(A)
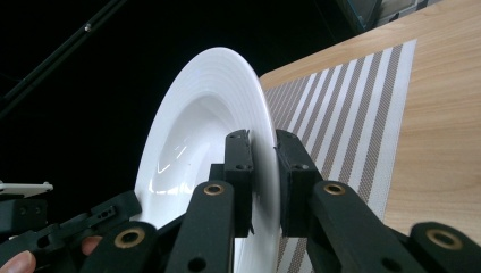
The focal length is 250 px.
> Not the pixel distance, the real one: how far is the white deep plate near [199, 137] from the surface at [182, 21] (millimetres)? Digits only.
972
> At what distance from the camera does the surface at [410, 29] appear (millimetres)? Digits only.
307
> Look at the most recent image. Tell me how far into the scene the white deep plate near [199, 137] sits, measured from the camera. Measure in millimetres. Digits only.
208
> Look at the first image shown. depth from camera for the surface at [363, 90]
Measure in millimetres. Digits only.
300
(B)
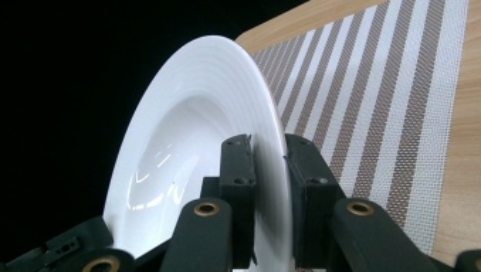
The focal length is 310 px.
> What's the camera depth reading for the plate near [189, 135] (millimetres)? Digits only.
203
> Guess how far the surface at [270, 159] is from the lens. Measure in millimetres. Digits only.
93
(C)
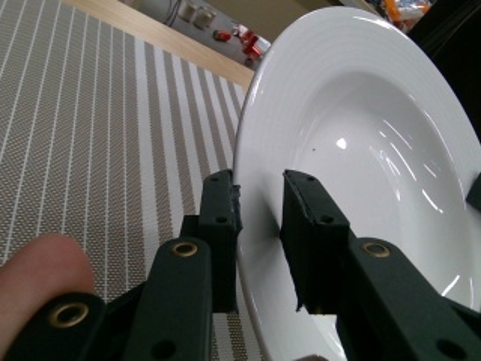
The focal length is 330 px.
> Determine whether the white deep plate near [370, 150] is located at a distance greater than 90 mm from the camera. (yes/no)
yes
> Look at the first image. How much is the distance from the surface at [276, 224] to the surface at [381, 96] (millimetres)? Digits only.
254
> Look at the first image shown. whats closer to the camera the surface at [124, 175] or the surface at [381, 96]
surface at [381, 96]
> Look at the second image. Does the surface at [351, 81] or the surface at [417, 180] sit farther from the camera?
surface at [351, 81]
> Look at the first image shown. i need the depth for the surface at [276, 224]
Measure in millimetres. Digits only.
79
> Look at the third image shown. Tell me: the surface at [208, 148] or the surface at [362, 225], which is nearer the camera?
surface at [362, 225]
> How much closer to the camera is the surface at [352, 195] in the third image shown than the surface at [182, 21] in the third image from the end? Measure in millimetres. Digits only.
845
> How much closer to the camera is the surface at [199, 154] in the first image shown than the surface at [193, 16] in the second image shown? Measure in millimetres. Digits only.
833
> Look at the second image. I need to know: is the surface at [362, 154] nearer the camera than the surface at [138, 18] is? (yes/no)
yes
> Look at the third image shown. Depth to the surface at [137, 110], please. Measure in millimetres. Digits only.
286
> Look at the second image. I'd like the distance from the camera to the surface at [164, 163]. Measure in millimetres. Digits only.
223
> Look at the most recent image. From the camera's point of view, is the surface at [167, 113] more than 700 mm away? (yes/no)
no
